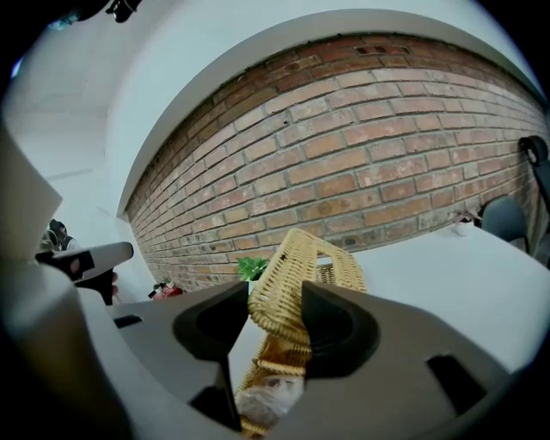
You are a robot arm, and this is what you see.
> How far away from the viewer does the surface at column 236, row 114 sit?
Around 36 centimetres.
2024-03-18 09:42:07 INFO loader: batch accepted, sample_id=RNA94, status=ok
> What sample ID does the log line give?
The sample ID is RNA94.
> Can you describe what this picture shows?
A wide-angle view shows a gripper with dark fingertips at a tan woven wicker object, with a white table and a brick wall behind it.
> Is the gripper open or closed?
The gripper is partly open, with its two dark fingertips on either side of a woven piece.
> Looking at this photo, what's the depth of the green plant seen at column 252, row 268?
Around 32 centimetres.
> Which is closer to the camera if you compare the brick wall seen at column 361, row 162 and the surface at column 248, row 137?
The brick wall seen at column 361, row 162.
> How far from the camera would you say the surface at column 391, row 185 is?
Around 28 centimetres.
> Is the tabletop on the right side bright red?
No, the tabletop on the right is white.
